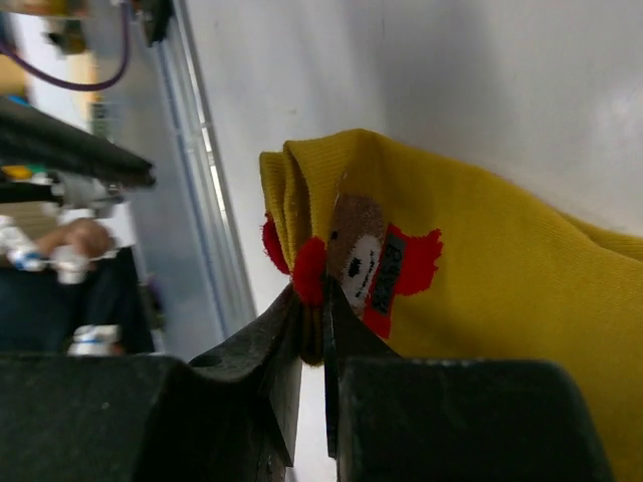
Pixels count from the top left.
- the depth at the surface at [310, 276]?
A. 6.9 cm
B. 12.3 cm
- B
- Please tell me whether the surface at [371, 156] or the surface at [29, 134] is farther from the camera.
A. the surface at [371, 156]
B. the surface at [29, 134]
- A
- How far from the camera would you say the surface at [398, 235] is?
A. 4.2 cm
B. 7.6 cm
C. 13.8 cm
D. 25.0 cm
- C
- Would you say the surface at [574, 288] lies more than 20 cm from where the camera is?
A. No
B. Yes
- A
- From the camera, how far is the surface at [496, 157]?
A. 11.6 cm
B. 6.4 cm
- A
